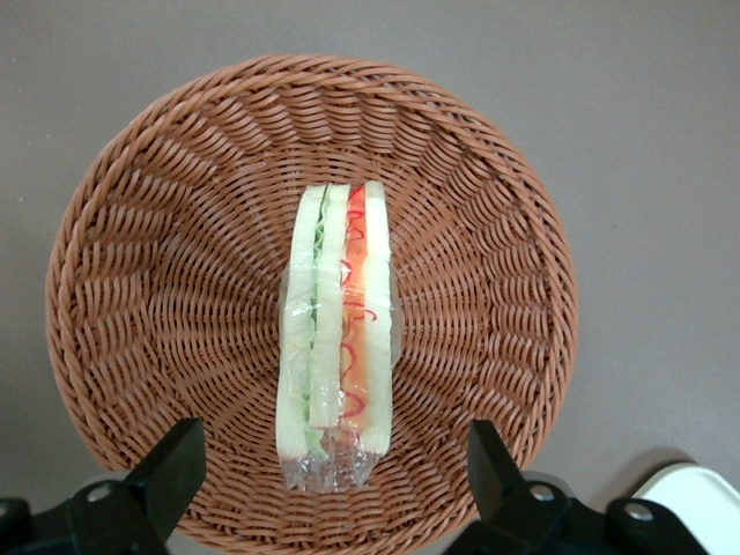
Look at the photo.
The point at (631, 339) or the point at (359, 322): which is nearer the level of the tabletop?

It's the point at (631, 339).

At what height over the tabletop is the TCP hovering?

I'd estimate 0.142 m.

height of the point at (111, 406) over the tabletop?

It's 0.040 m up.

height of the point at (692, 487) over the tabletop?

It's 0.000 m up.

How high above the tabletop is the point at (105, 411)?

It's 0.041 m up.

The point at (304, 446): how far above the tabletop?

It's 0.129 m up.

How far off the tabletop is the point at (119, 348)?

Its height is 0.026 m.

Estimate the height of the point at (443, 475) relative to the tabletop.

Its height is 0.036 m.

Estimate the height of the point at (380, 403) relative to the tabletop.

Its height is 0.117 m.

